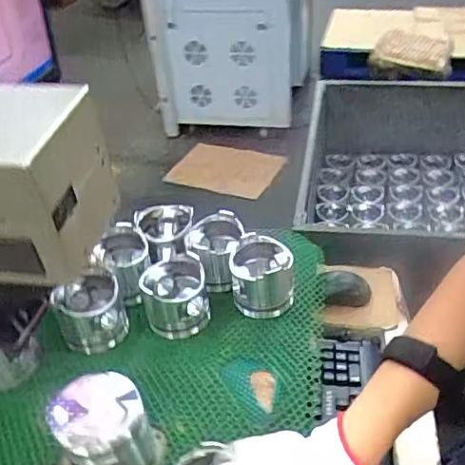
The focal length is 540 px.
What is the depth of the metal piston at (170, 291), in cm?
77.9
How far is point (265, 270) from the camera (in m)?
0.751
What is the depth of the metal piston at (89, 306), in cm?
76.2
